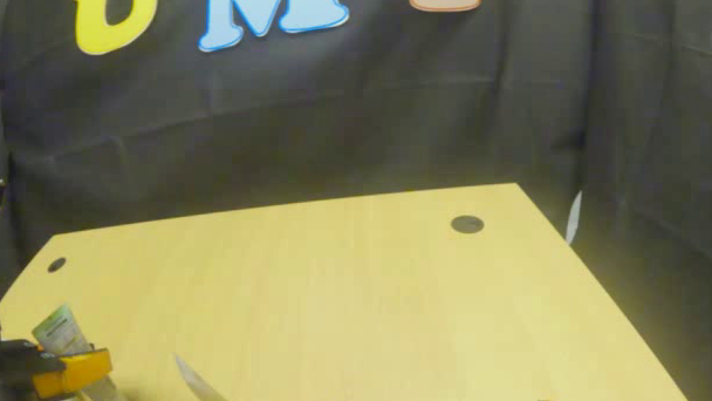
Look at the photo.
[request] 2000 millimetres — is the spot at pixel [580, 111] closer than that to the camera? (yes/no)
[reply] Yes
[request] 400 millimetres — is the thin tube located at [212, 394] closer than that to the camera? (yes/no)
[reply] Yes
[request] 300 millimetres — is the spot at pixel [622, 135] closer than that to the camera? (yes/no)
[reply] No
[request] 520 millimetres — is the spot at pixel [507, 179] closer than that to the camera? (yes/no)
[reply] No
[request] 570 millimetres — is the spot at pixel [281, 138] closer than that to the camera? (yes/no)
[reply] No
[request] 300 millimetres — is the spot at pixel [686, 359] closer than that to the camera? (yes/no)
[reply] No
